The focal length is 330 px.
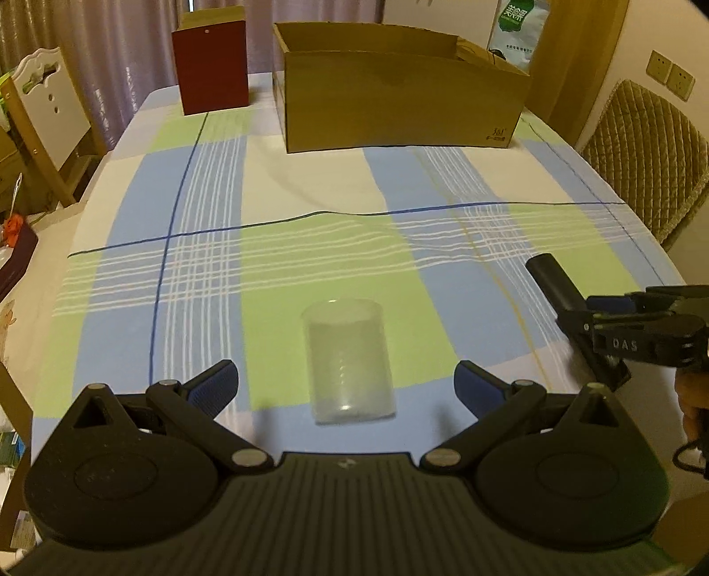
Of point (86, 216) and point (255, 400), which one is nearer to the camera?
point (255, 400)

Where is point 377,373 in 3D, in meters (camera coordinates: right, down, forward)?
(0.019, 0.058, 0.207)

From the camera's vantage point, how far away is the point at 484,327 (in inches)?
9.64

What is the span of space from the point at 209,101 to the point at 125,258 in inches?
12.02

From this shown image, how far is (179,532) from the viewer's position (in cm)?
3.6

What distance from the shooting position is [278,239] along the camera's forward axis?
11.23 inches

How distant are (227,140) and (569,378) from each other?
460 mm

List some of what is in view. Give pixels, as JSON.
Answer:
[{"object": "toppled clear cup", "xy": [348, 359]}]

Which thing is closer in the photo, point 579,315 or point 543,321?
point 579,315

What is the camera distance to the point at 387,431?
19.2 cm

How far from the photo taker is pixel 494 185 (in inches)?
14.64

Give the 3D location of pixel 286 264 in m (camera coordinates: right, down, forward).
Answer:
(-0.050, -0.015, 0.269)

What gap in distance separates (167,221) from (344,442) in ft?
0.85

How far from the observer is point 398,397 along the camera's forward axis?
207 millimetres

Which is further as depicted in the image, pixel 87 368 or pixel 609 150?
pixel 609 150

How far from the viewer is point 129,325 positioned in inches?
8.61

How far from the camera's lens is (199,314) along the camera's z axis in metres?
0.23

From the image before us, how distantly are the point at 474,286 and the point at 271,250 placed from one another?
17.7 centimetres
